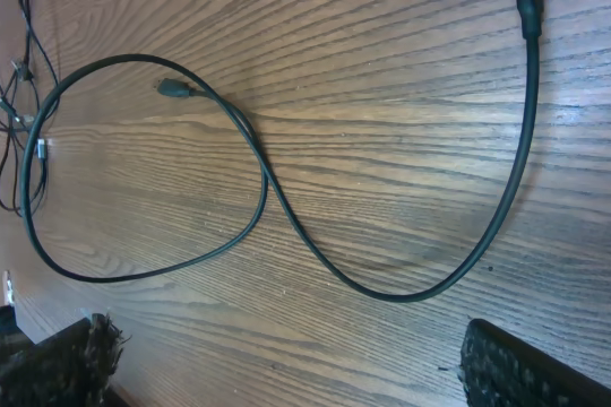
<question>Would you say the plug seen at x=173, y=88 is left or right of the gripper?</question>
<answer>left</answer>
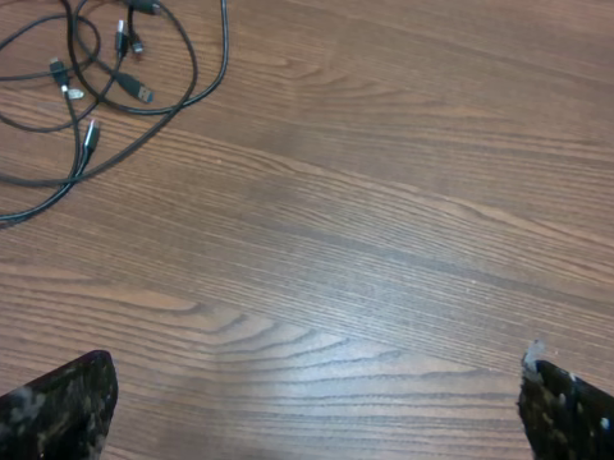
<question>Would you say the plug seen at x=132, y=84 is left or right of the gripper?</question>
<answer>left</answer>
